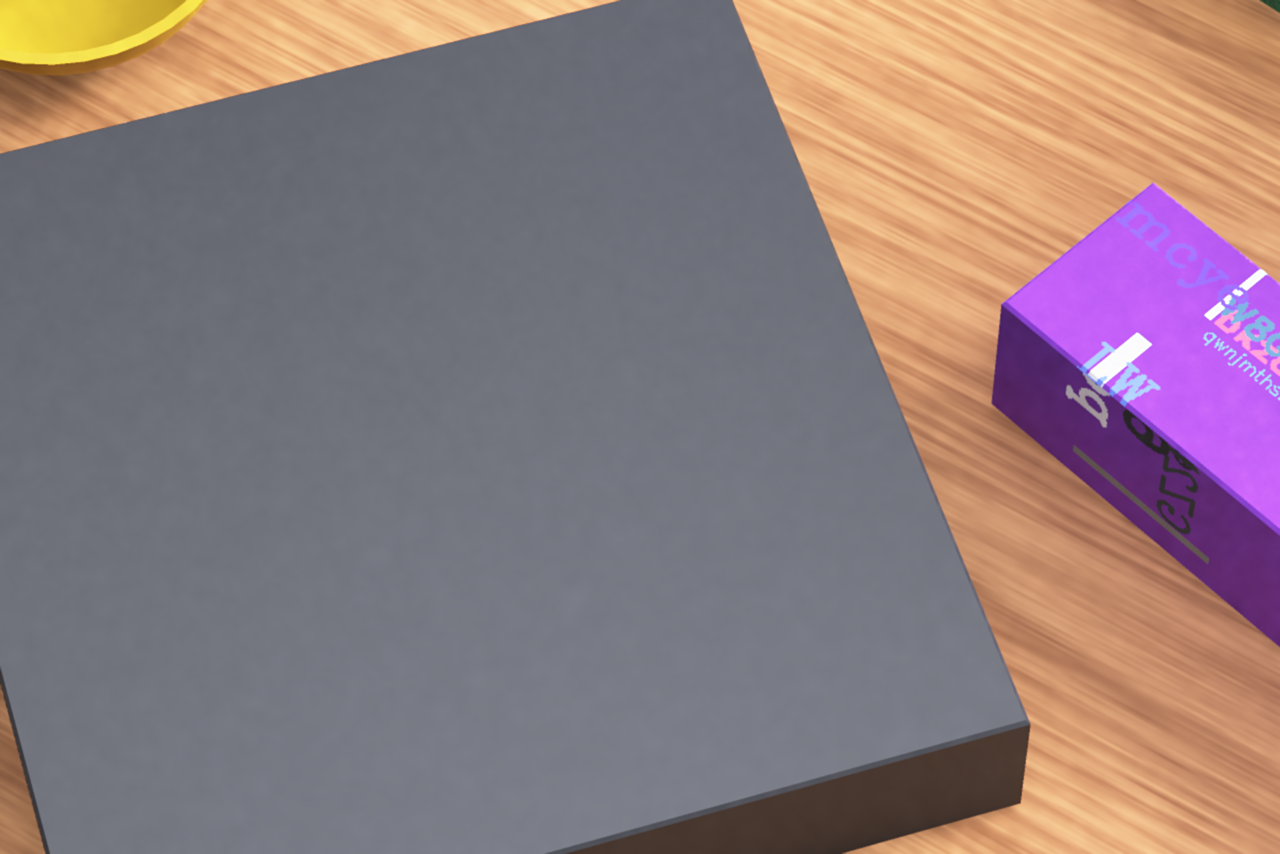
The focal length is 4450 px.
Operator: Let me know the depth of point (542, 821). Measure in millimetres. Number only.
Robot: 859
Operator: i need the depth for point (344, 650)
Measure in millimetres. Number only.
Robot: 881
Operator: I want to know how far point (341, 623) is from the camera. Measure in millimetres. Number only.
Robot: 885
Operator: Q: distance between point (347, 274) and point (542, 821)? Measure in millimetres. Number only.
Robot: 137
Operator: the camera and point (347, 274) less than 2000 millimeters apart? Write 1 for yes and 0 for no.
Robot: 1
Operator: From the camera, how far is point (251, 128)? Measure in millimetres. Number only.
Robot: 953
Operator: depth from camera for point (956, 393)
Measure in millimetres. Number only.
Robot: 954
